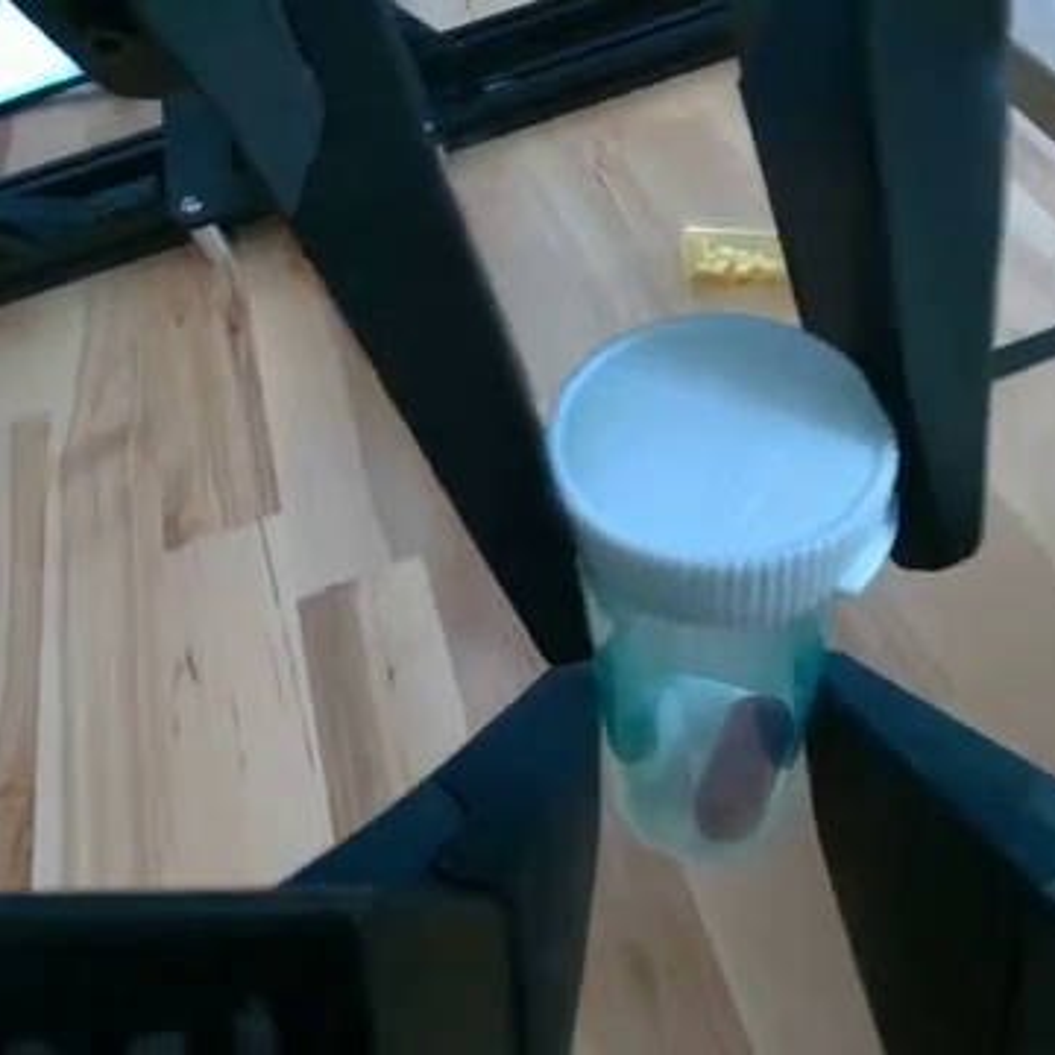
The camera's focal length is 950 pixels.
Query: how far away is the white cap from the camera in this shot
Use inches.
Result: 3 inches
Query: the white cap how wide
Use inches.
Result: 1 inch
